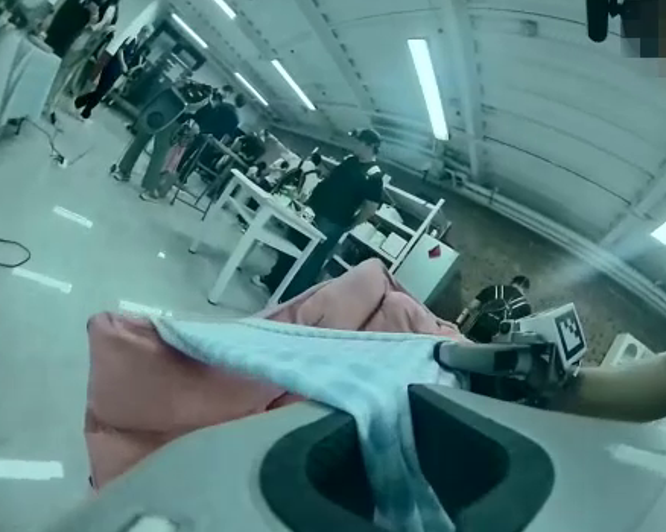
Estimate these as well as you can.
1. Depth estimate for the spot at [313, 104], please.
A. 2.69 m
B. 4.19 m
B
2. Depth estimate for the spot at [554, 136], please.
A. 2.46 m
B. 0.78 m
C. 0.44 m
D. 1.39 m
D
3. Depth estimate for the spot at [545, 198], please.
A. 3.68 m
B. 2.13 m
B
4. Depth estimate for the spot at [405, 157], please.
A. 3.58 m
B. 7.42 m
A
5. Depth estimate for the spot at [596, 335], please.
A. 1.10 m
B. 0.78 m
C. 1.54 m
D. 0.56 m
C
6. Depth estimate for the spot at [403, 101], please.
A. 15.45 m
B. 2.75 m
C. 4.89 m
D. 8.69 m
B
